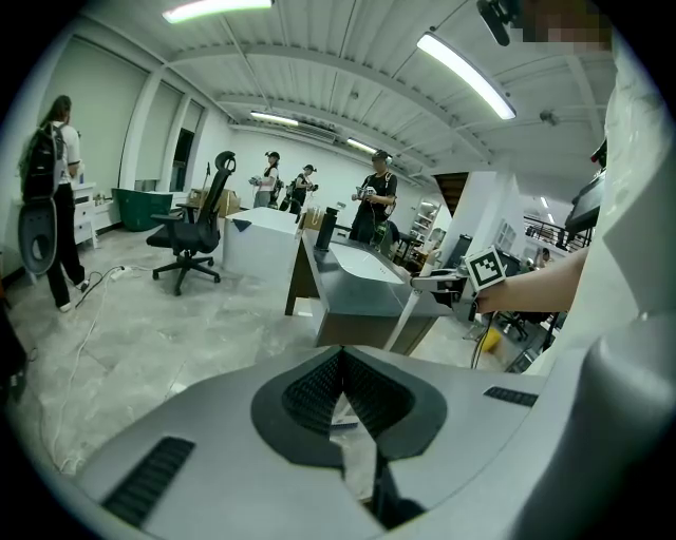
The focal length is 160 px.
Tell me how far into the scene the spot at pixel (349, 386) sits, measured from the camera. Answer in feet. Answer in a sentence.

The depth is 0.3 feet.

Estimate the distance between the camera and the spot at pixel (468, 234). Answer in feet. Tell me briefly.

8.2 feet.

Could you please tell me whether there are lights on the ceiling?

Yes, there are several lights on the ceiling.

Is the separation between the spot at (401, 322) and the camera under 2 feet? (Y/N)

Y

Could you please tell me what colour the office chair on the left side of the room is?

The office chair is black.

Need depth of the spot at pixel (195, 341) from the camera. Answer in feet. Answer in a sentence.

It's about 2.5 feet away.

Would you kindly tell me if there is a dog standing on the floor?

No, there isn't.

